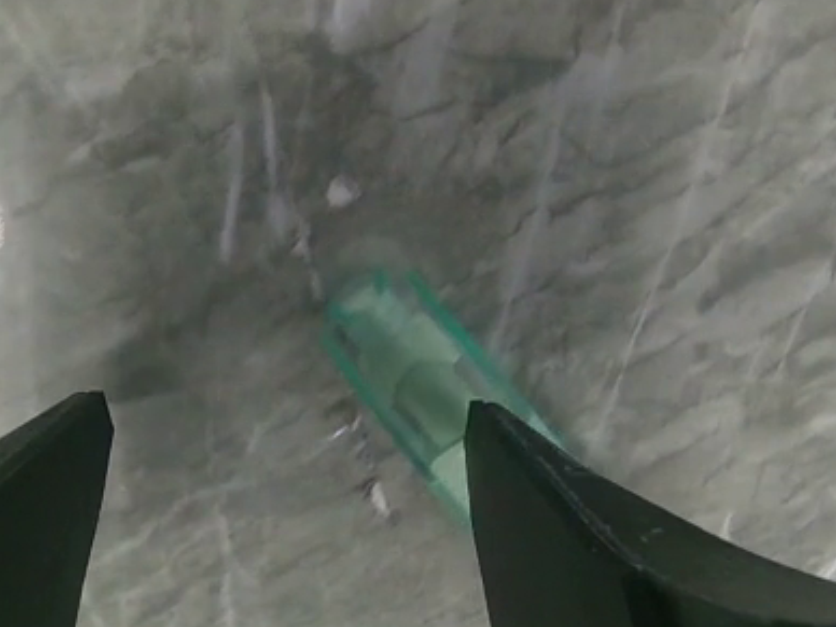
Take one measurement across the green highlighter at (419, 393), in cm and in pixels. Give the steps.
Physical size ~ 2.4 cm
Opposite edges: (381, 424), (481, 345)
Apparent size = sqrt((481 - 381)**2 + (424 - 345)**2) = 127 px
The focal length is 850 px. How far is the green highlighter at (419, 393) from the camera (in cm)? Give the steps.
Distance = focal length * physical size / apparent size = 850 * 2.4 / 127 = 16.1 cm
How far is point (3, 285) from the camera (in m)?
0.144
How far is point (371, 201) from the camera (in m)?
0.145
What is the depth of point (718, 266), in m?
0.162
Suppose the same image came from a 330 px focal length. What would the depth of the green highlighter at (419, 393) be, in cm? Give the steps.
Distance = focal length * physical size / apparent size = 330 * 2.4 / 127 = 6.2 cm
